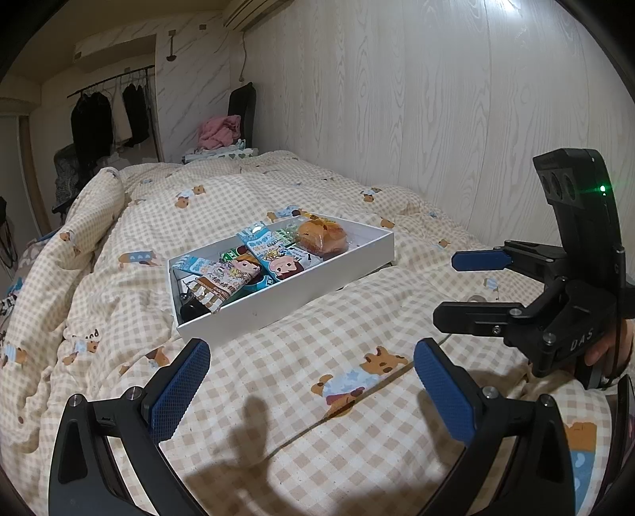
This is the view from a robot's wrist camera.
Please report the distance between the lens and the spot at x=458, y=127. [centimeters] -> About 51.1 cm.
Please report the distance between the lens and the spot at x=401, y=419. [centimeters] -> About 12.6 cm.
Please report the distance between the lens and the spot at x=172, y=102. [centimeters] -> About 140.0 cm.
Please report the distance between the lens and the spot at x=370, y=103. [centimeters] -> About 71.9 cm.
